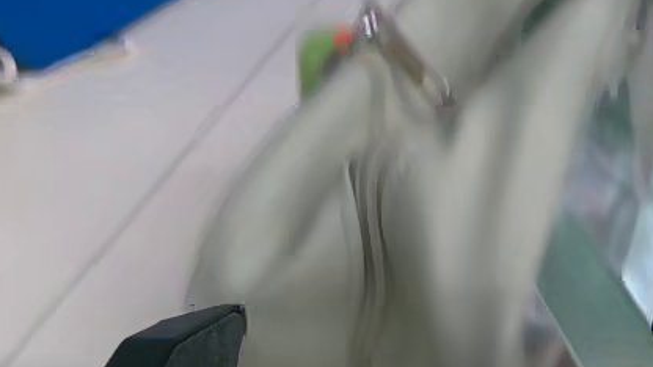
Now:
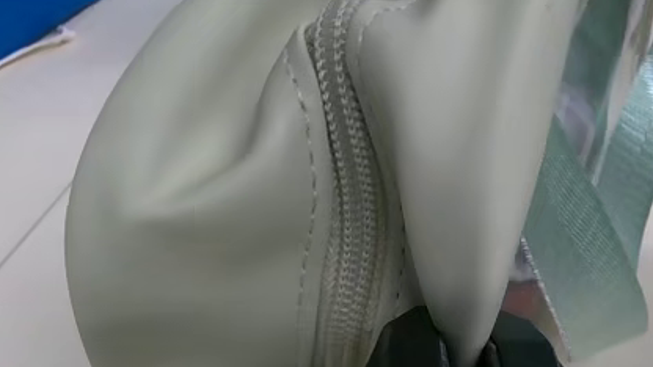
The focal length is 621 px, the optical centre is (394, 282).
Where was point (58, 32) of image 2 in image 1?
[120, 43]
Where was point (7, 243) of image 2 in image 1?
[72, 249]
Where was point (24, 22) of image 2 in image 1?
[87, 31]
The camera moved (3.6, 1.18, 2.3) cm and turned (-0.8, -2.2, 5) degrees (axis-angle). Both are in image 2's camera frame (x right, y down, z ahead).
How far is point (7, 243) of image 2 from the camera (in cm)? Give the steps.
In image 1: (72, 249)
Lens distortion: small
Without the rotation = (72, 249) rotated by (0.8, 2.2, -5) degrees = (100, 268)
Shift in x = 100 - 7 = 93 px
Pixels from centre = 100 - 394 = -294 px
Depth = (focal length * move right - pixels from centre * move ahead) / shift = (621 * 3.6 - (-294) * 2.3) / 93 = (2235.6 - (-676.2)) / 93 = 2911.8 / 93 = 31.3 cm
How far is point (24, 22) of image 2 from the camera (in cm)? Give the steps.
In image 1: (87, 31)
Lens distortion: small
Without the rotation = (87, 31) rotated by (0.8, 2.2, -5) degrees = (94, 52)
Shift in x = 94 - 24 = 70 px
Pixels from centre = 94 - 394 = -300 px
Depth = (focal length * move right - pixels from centre * move ahead) / shift = (621 * 3.6 - (-300) * 2.3) / 70 = (2235.6 - (-690)) / 70 = 2925.6 / 70 = 41.8 cm
